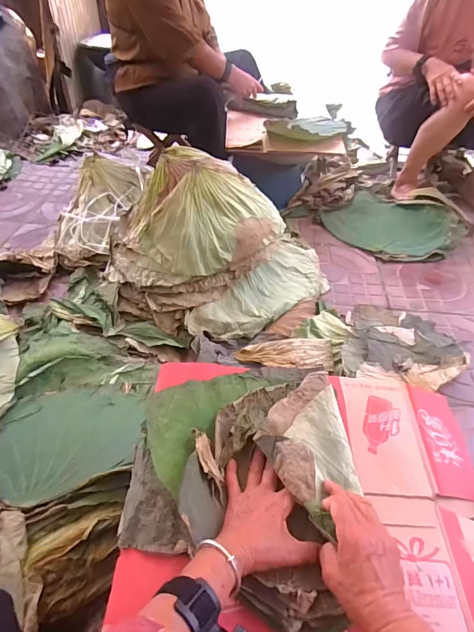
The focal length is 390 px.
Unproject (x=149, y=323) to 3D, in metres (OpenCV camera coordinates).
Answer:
(-0.224, 0.019, 1.006)

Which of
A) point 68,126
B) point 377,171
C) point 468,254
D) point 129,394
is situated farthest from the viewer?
point 68,126

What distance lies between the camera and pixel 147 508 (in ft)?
1.532

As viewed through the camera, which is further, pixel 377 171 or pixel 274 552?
pixel 377 171

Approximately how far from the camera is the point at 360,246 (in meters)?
1.329

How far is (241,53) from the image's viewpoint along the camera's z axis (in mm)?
1513

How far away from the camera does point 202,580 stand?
13.88 inches

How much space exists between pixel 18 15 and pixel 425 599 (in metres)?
2.683

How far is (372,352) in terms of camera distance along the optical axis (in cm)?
89.2

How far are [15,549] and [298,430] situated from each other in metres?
0.425

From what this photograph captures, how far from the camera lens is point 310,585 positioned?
16.08 inches

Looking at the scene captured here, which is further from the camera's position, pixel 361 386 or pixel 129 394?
pixel 129 394

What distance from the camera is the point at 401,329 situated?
98.6 cm

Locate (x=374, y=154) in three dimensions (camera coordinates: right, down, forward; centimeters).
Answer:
(62.2, -73.3, 179.0)

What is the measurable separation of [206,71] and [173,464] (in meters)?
1.243

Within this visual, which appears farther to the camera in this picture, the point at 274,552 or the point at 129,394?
the point at 129,394

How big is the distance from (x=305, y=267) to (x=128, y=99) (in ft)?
2.880

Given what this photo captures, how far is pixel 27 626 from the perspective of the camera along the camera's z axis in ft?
1.622

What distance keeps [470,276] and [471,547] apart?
95.0 cm

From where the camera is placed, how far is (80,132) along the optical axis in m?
1.804

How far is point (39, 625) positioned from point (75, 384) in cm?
45.0

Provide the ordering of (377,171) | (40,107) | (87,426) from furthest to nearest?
(40,107)
(377,171)
(87,426)

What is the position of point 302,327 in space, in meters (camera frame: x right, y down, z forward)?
(0.155, 0.028, 0.940)
